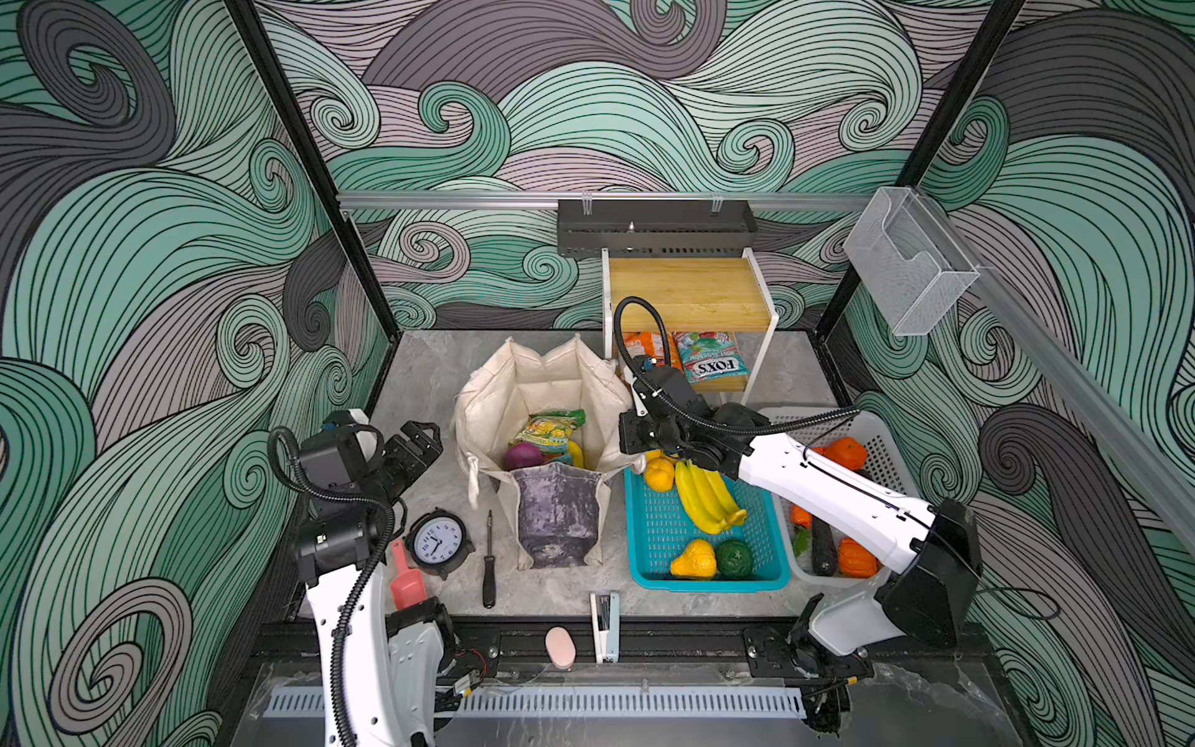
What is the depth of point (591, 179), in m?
0.958
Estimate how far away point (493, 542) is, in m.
0.875
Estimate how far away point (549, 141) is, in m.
0.899
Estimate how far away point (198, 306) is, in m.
0.657
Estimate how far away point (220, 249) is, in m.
0.693
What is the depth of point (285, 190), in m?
0.840
